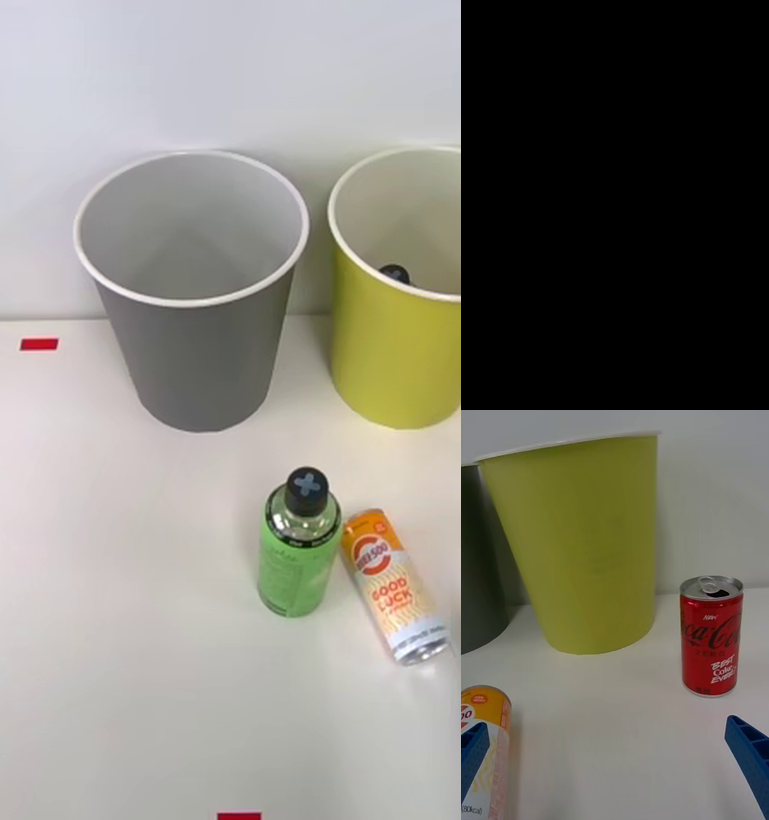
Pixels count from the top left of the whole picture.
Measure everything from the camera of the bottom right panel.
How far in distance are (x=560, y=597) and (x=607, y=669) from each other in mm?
98

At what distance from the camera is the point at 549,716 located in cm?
30.7

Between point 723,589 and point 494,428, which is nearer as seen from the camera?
point 723,589

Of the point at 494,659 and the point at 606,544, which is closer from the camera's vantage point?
the point at 606,544

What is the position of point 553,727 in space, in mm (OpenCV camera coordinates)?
(-58, 105, 294)

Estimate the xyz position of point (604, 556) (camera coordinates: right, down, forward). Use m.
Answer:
(-0.010, -0.061, 0.342)

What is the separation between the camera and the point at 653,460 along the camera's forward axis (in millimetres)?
343

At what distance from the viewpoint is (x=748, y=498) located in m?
0.47

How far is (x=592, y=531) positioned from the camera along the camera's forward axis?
12.79 inches

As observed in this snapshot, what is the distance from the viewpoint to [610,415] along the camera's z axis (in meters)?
0.44

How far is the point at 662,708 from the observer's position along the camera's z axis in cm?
30.0

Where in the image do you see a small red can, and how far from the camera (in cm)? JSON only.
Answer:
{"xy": [712, 635], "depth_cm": 27.0}

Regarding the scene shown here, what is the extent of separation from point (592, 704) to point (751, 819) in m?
0.17

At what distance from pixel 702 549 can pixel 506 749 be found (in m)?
0.40

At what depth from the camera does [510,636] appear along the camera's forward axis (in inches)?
18.51

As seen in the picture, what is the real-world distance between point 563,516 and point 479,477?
0.617 ft

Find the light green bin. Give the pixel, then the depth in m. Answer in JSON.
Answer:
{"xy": [580, 540], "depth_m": 0.328}

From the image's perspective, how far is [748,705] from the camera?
290 mm

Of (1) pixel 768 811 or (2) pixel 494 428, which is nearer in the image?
(1) pixel 768 811
